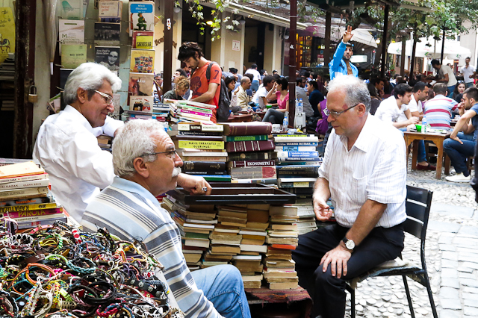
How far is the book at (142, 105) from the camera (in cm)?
476.2
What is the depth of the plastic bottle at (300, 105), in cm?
796.1
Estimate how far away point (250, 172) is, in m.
3.609
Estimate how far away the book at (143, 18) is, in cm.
461.7
